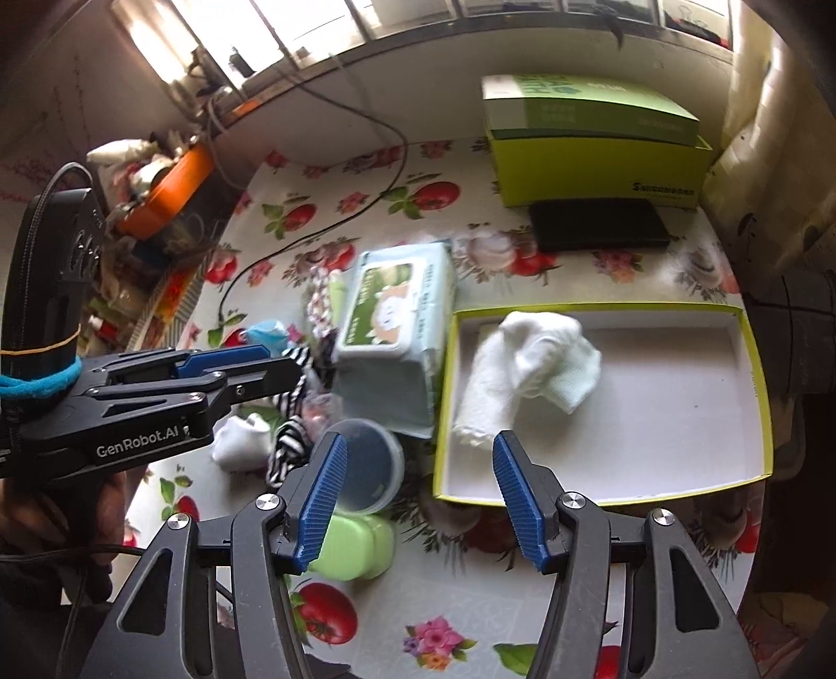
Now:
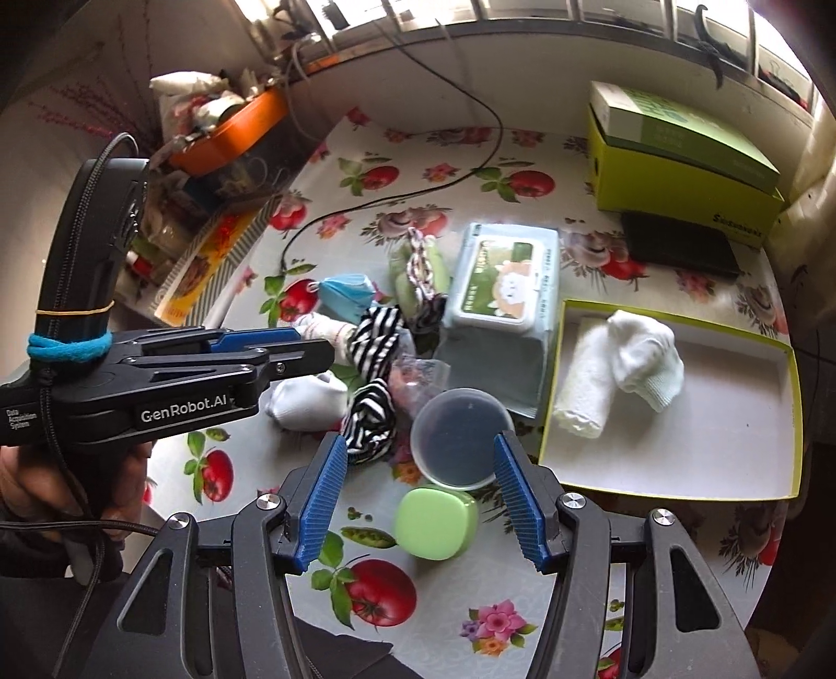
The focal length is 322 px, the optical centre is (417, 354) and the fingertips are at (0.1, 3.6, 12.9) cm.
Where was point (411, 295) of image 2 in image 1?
[313, 334]
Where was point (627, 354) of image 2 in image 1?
[522, 358]
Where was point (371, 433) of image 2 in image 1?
[293, 467]
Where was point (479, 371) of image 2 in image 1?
[374, 398]
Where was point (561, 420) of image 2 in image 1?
[460, 436]
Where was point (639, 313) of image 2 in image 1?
[539, 310]
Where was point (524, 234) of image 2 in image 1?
[408, 254]
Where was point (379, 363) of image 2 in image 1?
[293, 401]
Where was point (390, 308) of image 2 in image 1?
[303, 347]
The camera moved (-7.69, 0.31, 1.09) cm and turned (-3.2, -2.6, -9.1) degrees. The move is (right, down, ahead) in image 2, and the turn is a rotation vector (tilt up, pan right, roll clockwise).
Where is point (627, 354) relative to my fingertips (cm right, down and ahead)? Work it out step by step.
Match in image 1: (522, 358)
Lens distortion: too large to triangulate
Estimated depth ~ 21.2 cm
Right of the camera ~ 16.3 cm
Down from the camera ~ 0.0 cm
Offset = (right, down, depth) - fingertips = (16.3, 0.0, 21.2) - (0.1, 3.6, 12.9) = (16.2, -3.6, 8.3) cm
Between the fingers? no
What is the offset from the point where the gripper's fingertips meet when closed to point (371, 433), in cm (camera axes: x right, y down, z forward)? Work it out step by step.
Match in image 1: (293, 467)
Lens distortion: too large to triangulate
Estimated depth ~ 26.9 cm
Right of the camera ~ -4.0 cm
Down from the camera ~ 6.8 cm
Offset = (right, down, depth) - fingertips = (-4.0, 6.8, 26.9) - (0.1, 3.6, 12.9) = (-4.1, 3.2, 14.0) cm
Between the fingers? no
